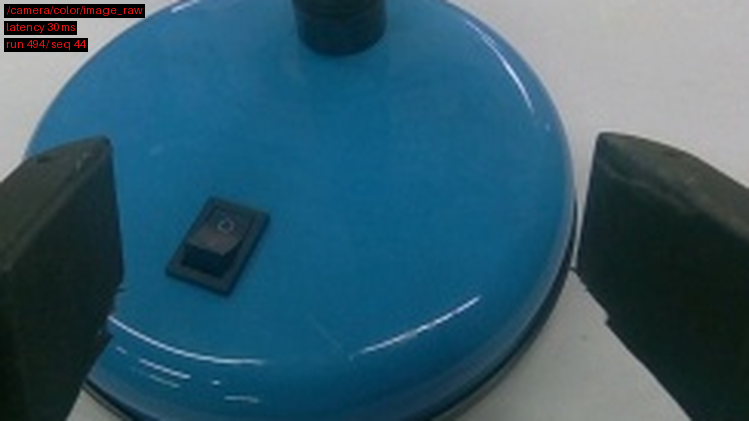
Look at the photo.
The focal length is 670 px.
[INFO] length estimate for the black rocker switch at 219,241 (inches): 0.8
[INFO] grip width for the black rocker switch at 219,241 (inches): 0.6
